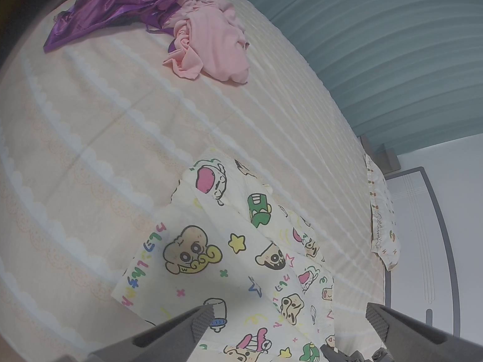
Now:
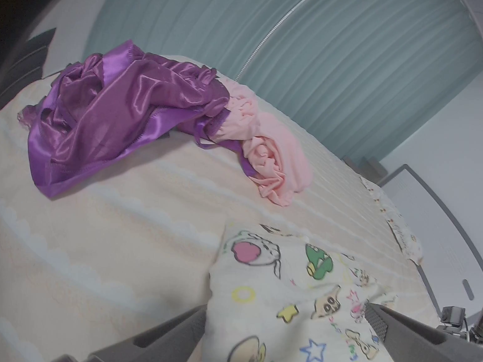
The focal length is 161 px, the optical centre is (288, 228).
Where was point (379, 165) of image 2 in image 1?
[395, 158]
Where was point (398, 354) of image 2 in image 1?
on the gripper
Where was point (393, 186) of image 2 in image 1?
[400, 183]
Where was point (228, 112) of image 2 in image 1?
[179, 7]
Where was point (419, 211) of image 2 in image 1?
[414, 218]
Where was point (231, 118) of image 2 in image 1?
[180, 11]
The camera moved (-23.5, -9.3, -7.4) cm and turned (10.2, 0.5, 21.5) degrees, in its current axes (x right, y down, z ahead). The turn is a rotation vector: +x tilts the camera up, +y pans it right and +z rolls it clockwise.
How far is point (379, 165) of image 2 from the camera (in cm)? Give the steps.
In image 1: (395, 158)
Lens distortion: too large to triangulate
Depth by eye ≈ 159.8 cm
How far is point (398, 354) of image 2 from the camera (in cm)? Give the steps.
In image 1: it moves with the camera, so can't triangulate
Depth by eye ≈ 5.7 cm
